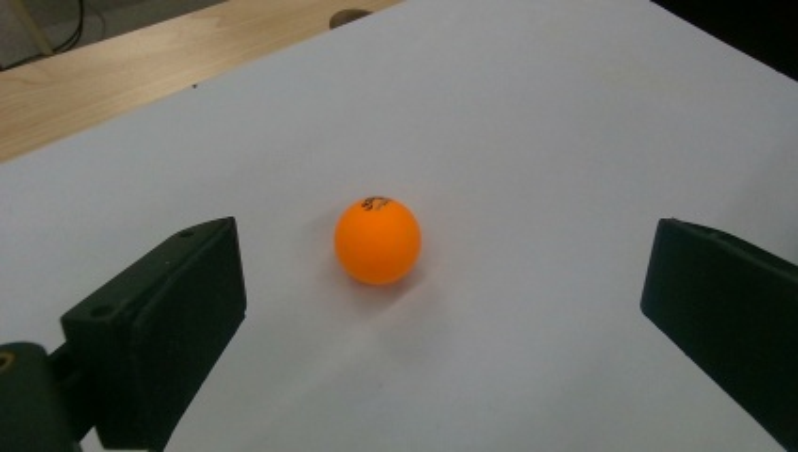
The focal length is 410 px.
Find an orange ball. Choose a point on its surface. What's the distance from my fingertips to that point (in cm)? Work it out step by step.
Where the fingertips would meet: pixel (435, 233), depth ~ 11.2 cm
Orange ball: pixel (377, 242), depth ~ 17.6 cm
Forward = object depth - fingertip depth = 17.6 - 11.2 = 6.4 cm
Right of the fingertips ~ -1.9 cm
Down from the fingertips ~ 0.5 cm
Straight-line distance = sqrt(forward**2 + right**2 + down**2) = sqrt(6.4**2 + (-1.9)**2 + 0.5**2) = 6.7 cm
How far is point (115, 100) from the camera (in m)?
0.27
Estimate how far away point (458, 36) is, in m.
0.32
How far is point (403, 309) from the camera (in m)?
0.20
